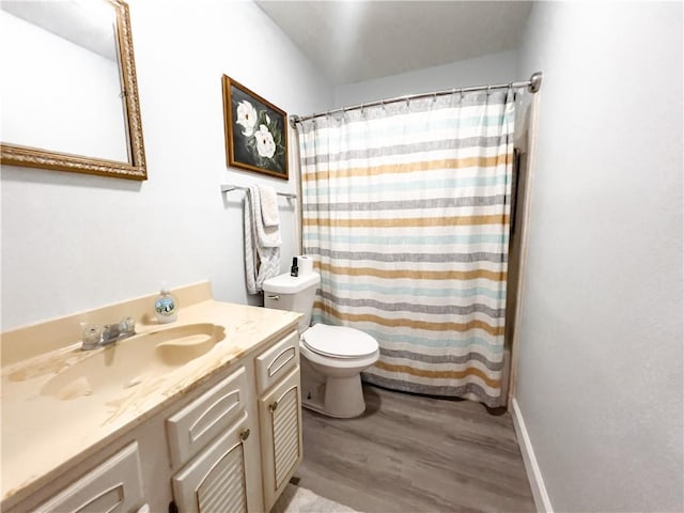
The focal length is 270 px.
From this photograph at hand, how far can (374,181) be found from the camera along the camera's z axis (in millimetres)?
1739

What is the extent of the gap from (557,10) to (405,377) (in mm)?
2044

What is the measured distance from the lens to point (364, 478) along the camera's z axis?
48.4 inches

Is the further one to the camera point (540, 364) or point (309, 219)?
point (309, 219)

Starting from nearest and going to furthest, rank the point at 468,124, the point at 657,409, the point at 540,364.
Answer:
the point at 657,409 < the point at 540,364 < the point at 468,124

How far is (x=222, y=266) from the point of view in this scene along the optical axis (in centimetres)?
137

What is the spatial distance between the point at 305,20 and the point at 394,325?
1996 millimetres

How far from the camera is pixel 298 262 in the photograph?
166 centimetres

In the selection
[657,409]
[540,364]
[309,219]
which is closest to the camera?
[657,409]

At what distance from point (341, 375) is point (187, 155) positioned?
1337mm

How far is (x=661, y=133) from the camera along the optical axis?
21.1 inches

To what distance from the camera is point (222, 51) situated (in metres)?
1.32

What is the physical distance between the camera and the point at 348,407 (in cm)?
159

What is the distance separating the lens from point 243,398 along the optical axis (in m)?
0.80

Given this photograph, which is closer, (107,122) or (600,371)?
(600,371)

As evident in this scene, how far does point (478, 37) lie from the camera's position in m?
1.76

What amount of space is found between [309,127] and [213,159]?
82cm

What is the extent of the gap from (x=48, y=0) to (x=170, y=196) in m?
0.61

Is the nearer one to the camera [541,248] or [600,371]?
[600,371]

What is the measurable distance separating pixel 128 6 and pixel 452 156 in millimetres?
1562

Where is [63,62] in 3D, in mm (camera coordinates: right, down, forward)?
(-825, -575, 787)

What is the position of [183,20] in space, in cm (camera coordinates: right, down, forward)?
(-67, -100, 112)

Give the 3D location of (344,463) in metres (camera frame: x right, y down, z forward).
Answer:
(0.01, 1.02, 1.30)
